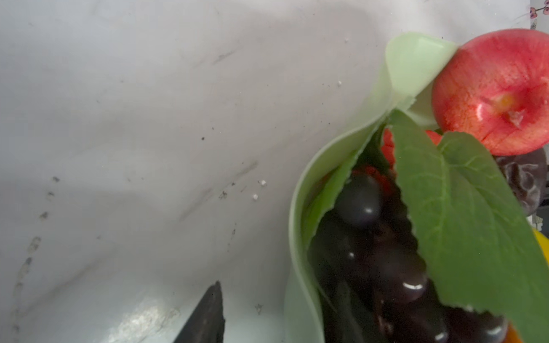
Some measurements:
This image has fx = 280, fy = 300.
**Question:** How much extra distance from the camera does the surface at (208, 53) have compared with the surface at (29, 41)?
A) 1.2 centimeters B) 1.7 centimeters C) 2.5 centimeters D) 3.6 centimeters
**Answer:** D)

**Question:** Give me the depth of the surface at (206, 201).
A) 19.6 centimeters B) 13.2 centimeters C) 29.2 centimeters
**Answer:** B)

**Question:** nearer the camera? the surface at (164, 250) or the surface at (78, 114)
A) the surface at (78, 114) B) the surface at (164, 250)
**Answer:** A)

**Question:** depth from camera for the surface at (60, 337)
A) 2.7 centimeters B) 10.4 centimeters C) 1.4 centimeters D) 5.3 centimeters
**Answer:** B)

**Question:** How far into the scene is the surface at (209, 157), counting from the camera?
A) 9.0 centimeters B) 13.1 centimeters
**Answer:** B)

